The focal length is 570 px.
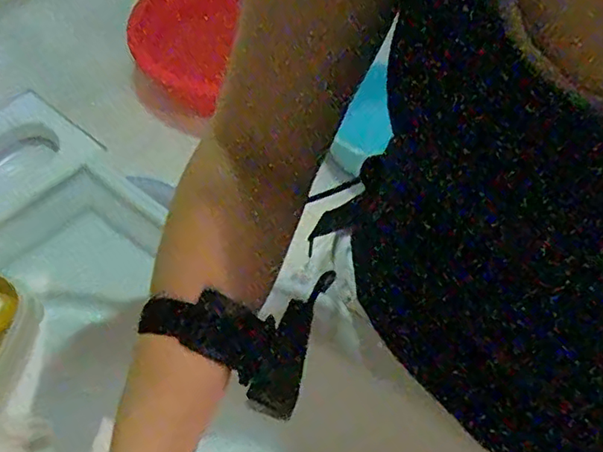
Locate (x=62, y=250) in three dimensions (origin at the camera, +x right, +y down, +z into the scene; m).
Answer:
(-0.207, 0.021, 0.478)

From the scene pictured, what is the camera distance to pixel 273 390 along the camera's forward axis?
35.5 centimetres

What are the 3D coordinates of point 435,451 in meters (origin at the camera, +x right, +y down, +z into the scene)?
(0.109, 0.186, 0.479)

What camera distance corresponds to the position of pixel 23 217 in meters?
0.493

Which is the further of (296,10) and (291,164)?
(291,164)

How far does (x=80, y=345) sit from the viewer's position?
0.451m

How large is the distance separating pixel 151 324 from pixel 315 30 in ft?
0.615

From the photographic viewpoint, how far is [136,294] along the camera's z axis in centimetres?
48.8

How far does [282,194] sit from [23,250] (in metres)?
0.302

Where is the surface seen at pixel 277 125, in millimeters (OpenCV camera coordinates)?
(-14, -57, 326)

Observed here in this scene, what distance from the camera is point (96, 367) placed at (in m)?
0.450

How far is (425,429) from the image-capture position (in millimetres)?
482

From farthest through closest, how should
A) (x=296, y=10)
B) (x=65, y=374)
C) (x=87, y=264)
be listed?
(x=87, y=264), (x=65, y=374), (x=296, y=10)

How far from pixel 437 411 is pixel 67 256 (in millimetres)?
339

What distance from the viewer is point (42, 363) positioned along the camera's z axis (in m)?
0.432

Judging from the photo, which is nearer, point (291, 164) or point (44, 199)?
point (291, 164)

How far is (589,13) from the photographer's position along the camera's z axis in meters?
0.366

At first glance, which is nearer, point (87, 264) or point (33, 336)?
point (33, 336)

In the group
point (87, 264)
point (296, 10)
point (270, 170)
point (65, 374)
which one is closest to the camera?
point (296, 10)

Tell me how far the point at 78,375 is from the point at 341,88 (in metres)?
0.301

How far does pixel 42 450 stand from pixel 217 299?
0.198 metres

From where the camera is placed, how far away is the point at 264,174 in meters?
0.335
